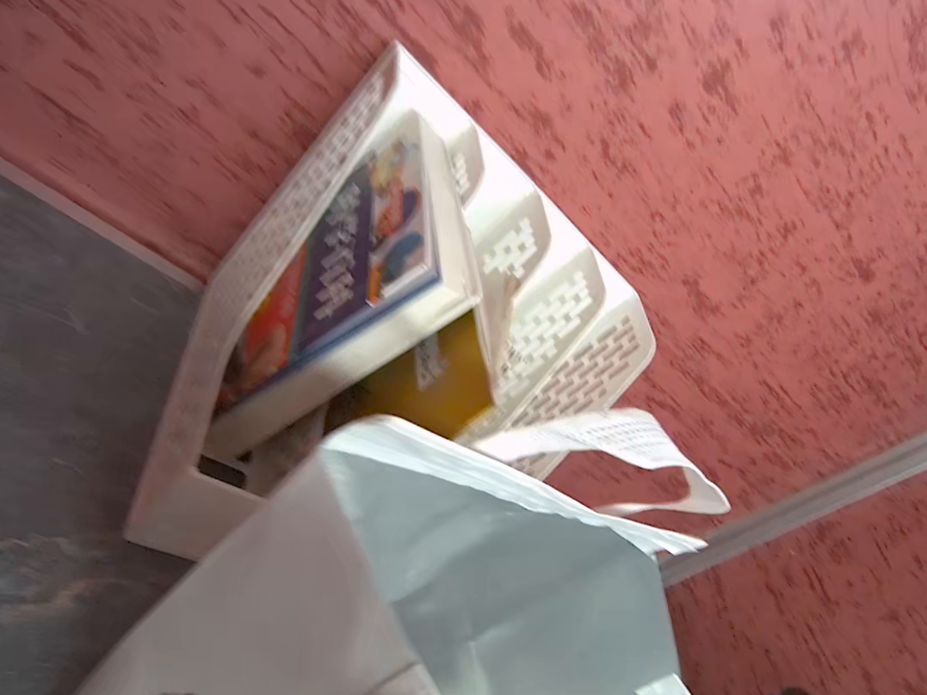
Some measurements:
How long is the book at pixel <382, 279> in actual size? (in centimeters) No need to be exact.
23
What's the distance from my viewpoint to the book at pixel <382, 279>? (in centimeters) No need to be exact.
36
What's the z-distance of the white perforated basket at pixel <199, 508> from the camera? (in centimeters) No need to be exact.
36
